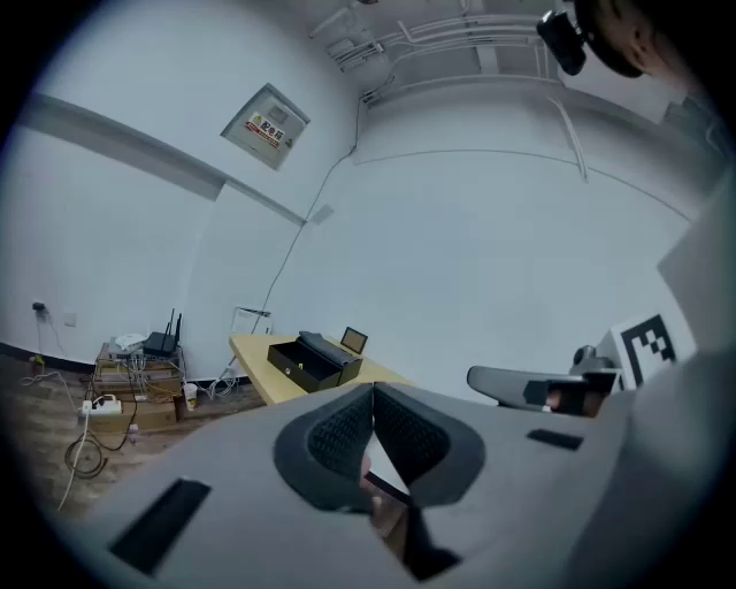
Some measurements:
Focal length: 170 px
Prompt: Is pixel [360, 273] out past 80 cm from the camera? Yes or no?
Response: yes

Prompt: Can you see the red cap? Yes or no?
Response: no

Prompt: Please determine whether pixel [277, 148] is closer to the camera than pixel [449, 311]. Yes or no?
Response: no

